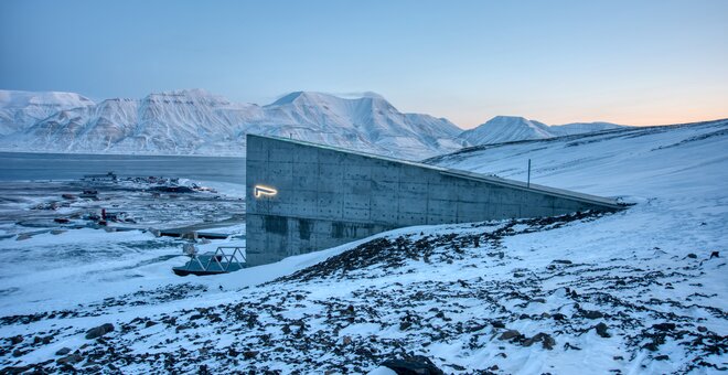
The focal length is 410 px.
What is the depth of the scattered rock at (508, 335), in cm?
596.1
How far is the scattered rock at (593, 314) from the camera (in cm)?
630.3
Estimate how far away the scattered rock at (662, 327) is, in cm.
563.9
